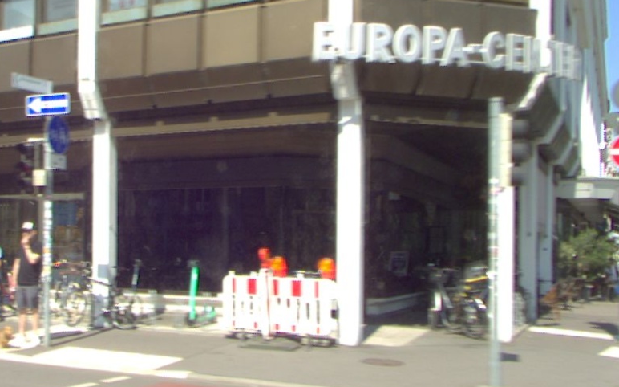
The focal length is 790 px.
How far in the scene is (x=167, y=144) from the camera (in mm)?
16646

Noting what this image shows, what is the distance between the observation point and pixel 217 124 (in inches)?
532

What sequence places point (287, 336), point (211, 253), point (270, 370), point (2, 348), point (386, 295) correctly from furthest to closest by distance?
point (211, 253) → point (386, 295) → point (287, 336) → point (2, 348) → point (270, 370)

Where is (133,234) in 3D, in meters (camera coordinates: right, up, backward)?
(-4.34, -0.95, -19.12)

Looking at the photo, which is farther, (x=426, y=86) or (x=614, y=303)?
(x=614, y=303)

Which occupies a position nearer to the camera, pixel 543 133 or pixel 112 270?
pixel 112 270

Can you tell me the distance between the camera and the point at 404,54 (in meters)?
12.2

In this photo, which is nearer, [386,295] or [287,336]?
[287,336]

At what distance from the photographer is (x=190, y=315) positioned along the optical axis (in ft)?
46.3

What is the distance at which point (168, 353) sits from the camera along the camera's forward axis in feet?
37.6

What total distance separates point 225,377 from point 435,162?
12607mm

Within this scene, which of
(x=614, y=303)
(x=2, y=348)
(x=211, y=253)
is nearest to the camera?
(x=2, y=348)

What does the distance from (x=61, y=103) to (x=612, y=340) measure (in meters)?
10.8

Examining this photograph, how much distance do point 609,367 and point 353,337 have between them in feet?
11.5

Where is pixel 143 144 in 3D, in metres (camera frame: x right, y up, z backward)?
(-3.61, 1.04, -16.85)

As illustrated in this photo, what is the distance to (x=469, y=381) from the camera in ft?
33.0

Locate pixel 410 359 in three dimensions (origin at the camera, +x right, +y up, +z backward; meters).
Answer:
(1.38, -2.26, -11.51)

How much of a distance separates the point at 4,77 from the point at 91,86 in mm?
2057

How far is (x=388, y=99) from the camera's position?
1301 cm

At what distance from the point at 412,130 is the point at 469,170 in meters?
8.76

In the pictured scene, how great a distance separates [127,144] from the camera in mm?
16972

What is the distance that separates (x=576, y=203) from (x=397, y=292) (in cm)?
1375

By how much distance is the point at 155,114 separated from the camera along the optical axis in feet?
46.0
